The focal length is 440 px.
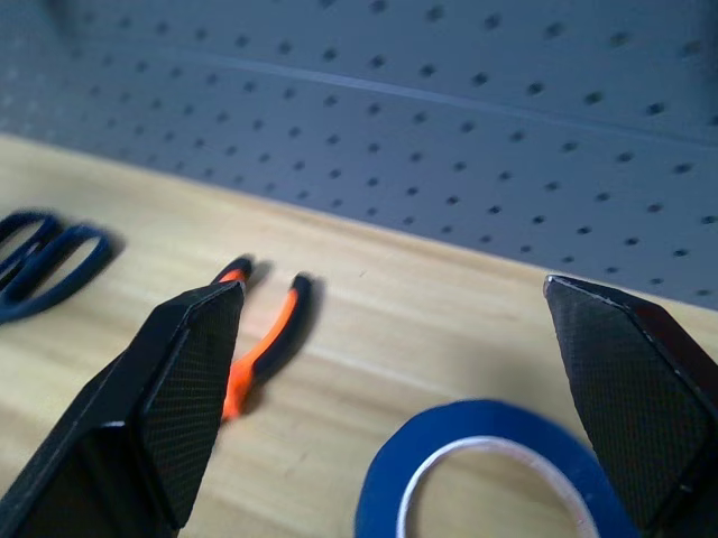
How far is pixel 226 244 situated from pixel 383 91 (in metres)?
0.131

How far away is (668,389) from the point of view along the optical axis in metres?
0.064

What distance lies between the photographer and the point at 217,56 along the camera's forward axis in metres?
0.239

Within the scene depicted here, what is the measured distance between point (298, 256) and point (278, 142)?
0.231ft

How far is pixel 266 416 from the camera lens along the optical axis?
205mm

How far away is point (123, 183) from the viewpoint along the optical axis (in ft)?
1.030

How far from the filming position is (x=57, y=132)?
0.343 metres

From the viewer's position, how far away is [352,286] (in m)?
0.254

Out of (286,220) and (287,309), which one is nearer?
(287,309)

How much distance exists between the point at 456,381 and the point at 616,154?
131 mm

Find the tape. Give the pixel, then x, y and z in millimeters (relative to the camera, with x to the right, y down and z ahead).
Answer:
[493, 475], at (58, 86, 184)

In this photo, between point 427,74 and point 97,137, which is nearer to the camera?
point 427,74

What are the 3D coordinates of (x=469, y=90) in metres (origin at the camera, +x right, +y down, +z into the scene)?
(0.054, -0.083, 0.205)

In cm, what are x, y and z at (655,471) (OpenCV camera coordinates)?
(4.5, 3.0, 6.5)

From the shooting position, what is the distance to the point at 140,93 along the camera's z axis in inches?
11.23

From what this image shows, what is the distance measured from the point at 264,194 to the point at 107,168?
0.418 feet

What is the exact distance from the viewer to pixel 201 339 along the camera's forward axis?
0.076 metres

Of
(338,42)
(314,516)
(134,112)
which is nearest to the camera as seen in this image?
(314,516)
